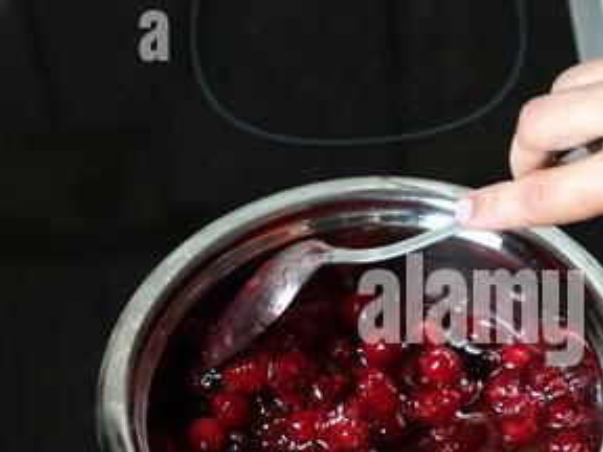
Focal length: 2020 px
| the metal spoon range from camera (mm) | 714 |
